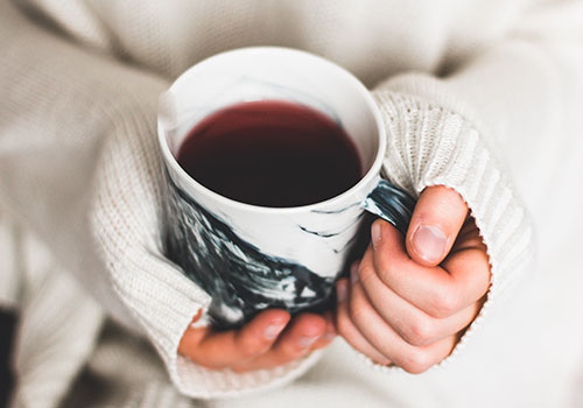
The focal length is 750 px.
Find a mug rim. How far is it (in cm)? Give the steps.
Position in the image: (279, 210)
Endpoints: (160, 147), (384, 126)
Apparent span = √((384 - 160)² + (147 - 126)²) = 225 px
Physical span ≈ 8.3 cm
Distance = focal length · physical span / apparent span = 750 · 8.3 / 225 = 27.7 cm
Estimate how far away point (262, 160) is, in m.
0.317
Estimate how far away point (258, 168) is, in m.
0.312
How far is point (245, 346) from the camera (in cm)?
33.1
